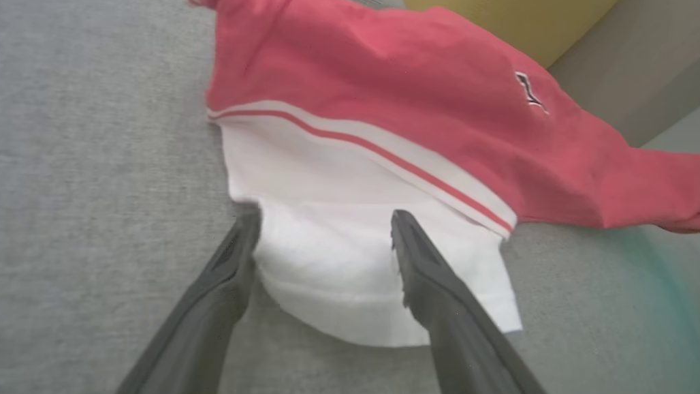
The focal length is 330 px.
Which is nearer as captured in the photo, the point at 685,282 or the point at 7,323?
the point at 7,323

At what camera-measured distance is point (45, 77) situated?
0.337ft

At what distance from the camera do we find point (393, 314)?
0.376 ft

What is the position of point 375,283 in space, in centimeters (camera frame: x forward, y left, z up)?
(11.3, -0.8, -2.9)

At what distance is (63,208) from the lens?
0.085m

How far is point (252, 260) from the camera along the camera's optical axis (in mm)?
88

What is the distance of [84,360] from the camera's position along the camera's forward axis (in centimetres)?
7.3

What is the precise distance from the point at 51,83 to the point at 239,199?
7.5 centimetres

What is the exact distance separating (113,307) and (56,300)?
13 millimetres

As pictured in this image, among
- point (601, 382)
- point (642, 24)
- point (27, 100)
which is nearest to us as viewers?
point (27, 100)

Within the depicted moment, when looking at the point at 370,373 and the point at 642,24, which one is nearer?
the point at 370,373

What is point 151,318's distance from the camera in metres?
0.084

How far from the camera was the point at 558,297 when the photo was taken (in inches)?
7.55

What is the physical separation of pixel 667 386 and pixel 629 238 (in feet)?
0.435

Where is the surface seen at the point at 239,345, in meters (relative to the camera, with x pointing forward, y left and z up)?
(0.093, 0.031, -0.042)

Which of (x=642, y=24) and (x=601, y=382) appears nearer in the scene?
(x=601, y=382)

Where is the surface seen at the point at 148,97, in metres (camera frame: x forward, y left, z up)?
(0.120, 0.076, 0.038)

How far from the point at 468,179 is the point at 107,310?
0.152 meters

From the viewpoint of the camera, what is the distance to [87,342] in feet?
0.244

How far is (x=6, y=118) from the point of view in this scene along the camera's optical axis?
8.9cm

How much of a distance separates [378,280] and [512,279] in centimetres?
9.7

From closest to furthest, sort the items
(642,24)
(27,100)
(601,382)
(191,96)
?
(27,100), (191,96), (601,382), (642,24)

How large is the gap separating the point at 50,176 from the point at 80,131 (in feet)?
0.063
